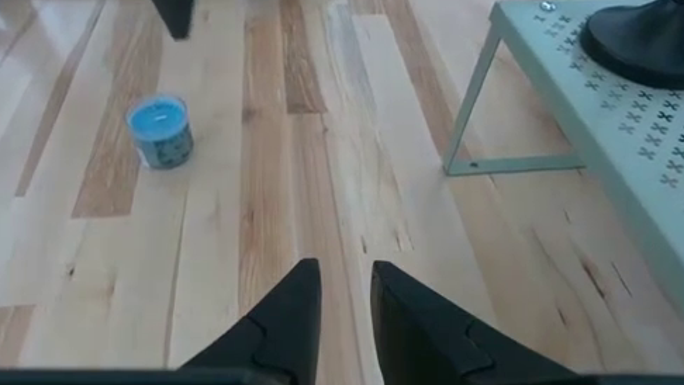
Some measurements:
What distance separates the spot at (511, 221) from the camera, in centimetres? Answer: 37.2 cm or so.
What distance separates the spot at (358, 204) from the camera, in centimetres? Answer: 37.2 cm or so.
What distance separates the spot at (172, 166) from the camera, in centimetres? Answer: 37.9 cm or so.
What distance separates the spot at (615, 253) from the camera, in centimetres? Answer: 36.0 cm or so.
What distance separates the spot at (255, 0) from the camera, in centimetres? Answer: 57.2 cm or so.
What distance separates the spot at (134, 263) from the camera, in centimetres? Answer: 31.8 cm or so.
